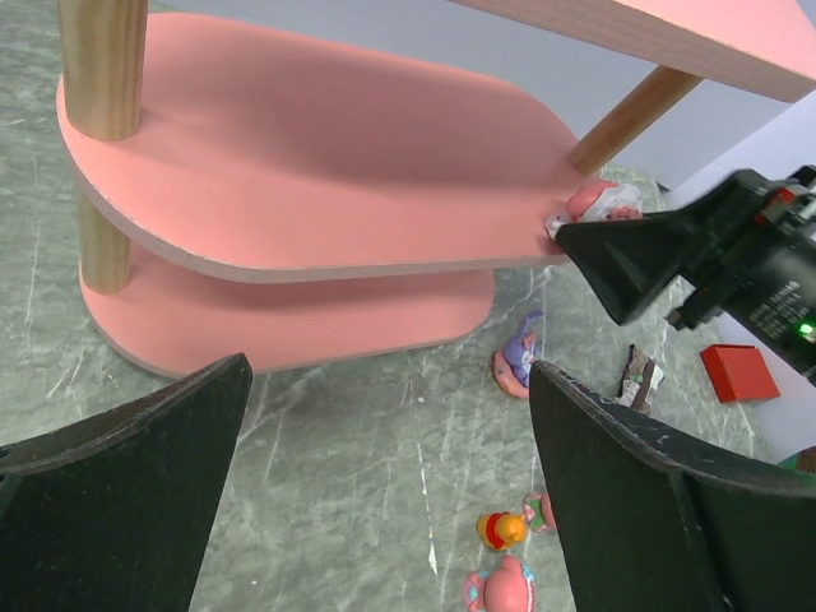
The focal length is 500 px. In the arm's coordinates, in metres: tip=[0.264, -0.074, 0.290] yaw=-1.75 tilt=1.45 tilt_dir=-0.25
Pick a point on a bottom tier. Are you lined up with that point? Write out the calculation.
Bottom tier: at (176, 319)
Spot straight below the gripper: (300, 440)
Gap right in the image ~ -0.062 m
Gap up in the image ~ 0.127 m
Image right, in the arm's axes = (cos(yaw), sin(yaw)) = (cos(-1.75), sin(-1.75)) = (-0.178, -0.984)
Image up, in the arm's axes = (-sin(yaw), cos(yaw)) = (0.984, -0.178)
Move = gap right * image right + gap up * image up = -0.062 * (-0.178, -0.984) + 0.127 * (0.984, -0.178) = (0.136, 0.038) m
New position = tip + move = (0.264, -0.074) + (0.136, 0.038) = (0.400, -0.036) m
Distance to move = sqrt(0.136**2 + 0.038**2) = 0.141 m
Lined up (within 0.02 m)? 0.141 >= 0.02, so no
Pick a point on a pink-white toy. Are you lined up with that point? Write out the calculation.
Pink-white toy: at (505, 589)
Spot straight below the gripper: (300, 440)
Gap right in the image ~ 0.219 m
Gap up in the image ~ -0.046 m
Image right, in the arm's axes = (cos(yaw), sin(yaw)) = (cos(-1.75), sin(-1.75)) = (-0.178, -0.984)
Image up, in the arm's axes = (-sin(yaw), cos(yaw)) = (0.984, -0.178)
Move = gap right * image right + gap up * image up = 0.219 * (-0.178, -0.984) + (-0.046) * (0.984, -0.178) = (-0.084, -0.207) m
New position = tip + move = (0.264, -0.074) + (-0.084, -0.207) = (0.180, -0.281) m
Distance to move = sqrt((-0.084)**2 + (-0.207)**2) = 0.223 m
Lined up (within 0.02 m)? 0.223 >= 0.02, so no
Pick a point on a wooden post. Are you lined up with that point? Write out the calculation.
Wooden post: at (661, 89)
Spot straight below the gripper: (300, 440)
Gap right in the image ~ 0.208 m
Gap up in the image ~ 0.265 m
Image right, in the arm's axes = (cos(yaw), sin(yaw)) = (cos(-1.75), sin(-1.75)) = (-0.178, -0.984)
Image up, in the arm's axes = (-sin(yaw), cos(yaw)) = (0.984, -0.178)
Move = gap right * image right + gap up * image up = 0.208 * (-0.178, -0.984) + 0.265 * (0.984, -0.178) = (0.224, -0.252) m
New position = tip + move = (0.264, -0.074) + (0.224, -0.252) = (0.488, -0.326) m
Distance to move = sqrt(0.224**2 + (-0.252)**2) = 0.337 m
Lined up (within 0.02 m)? 0.337 >= 0.02, so no
